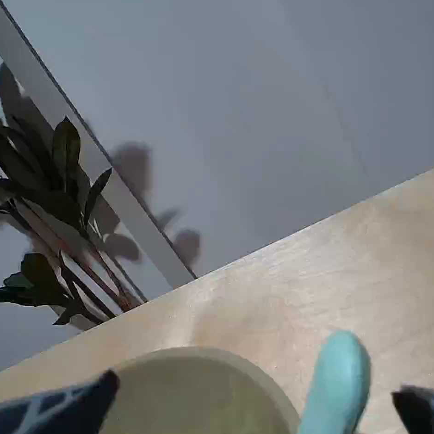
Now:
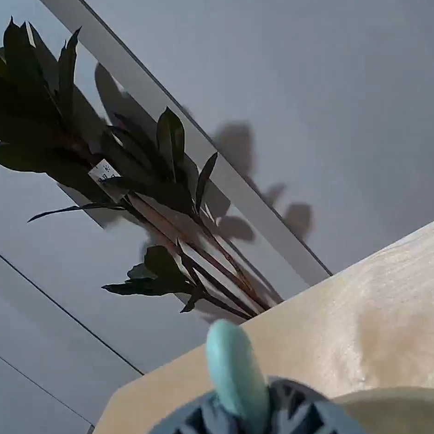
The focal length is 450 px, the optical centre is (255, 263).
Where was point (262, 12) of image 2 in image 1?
[173, 43]
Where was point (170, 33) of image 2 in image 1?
[82, 47]
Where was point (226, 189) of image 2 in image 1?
[117, 207]
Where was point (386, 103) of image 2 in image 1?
[279, 147]
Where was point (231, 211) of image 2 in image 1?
[119, 229]
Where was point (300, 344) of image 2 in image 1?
[141, 346]
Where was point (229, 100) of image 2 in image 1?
[128, 116]
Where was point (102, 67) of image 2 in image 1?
[6, 67]
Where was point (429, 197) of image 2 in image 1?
hidden
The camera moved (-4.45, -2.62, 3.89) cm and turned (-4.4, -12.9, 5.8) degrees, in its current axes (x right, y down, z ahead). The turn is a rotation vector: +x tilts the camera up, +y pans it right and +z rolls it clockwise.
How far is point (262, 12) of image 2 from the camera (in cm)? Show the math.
Same point in image 1: (173, 43)
Lens distortion: too large to triangulate
Depth ≈ 133.5 cm
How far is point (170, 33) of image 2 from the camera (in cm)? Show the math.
Same point in image 1: (82, 47)
Lens distortion: too large to triangulate
Depth ≈ 142.6 cm
